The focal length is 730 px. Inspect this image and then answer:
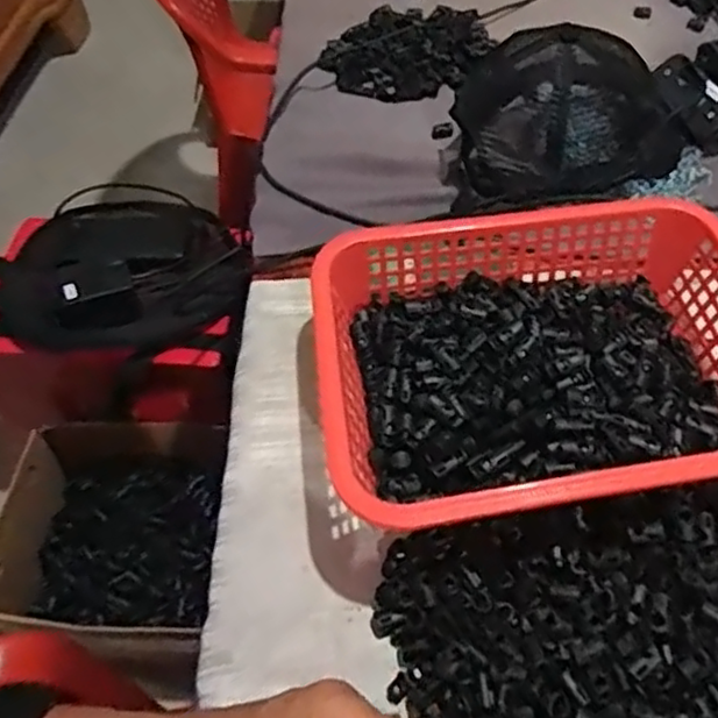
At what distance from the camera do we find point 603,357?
0.506 metres

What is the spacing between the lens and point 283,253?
61.0cm

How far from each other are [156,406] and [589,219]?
54.8cm

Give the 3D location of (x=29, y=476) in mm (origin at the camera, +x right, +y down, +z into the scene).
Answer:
(-372, 130, 872)

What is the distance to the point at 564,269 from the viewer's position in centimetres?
56.0

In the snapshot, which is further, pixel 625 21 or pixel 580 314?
pixel 625 21

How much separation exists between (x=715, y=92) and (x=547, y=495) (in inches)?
18.58

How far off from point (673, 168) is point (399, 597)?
1.558 ft

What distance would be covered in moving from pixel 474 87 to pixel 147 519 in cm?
62.2

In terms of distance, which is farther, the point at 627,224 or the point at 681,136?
the point at 681,136

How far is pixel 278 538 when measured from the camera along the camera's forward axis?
1.563 feet

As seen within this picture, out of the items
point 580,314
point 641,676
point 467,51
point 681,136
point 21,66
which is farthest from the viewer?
point 21,66

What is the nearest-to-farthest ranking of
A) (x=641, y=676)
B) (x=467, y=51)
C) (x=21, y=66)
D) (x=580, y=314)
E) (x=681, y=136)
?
(x=641, y=676)
(x=580, y=314)
(x=681, y=136)
(x=467, y=51)
(x=21, y=66)

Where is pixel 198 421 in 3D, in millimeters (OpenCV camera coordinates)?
(-190, 72, 899)

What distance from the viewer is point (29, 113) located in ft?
5.027

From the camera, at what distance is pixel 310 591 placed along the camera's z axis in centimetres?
45.9

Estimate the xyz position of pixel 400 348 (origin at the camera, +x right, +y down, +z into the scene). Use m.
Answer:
(0.030, -0.008, 0.515)

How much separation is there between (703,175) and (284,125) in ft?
1.307

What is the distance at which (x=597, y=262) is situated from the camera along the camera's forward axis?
22.01 inches

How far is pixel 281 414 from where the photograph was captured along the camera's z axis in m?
0.524

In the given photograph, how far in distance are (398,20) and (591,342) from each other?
0.468 m

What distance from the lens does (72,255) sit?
2.697 feet

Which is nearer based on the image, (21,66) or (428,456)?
(428,456)
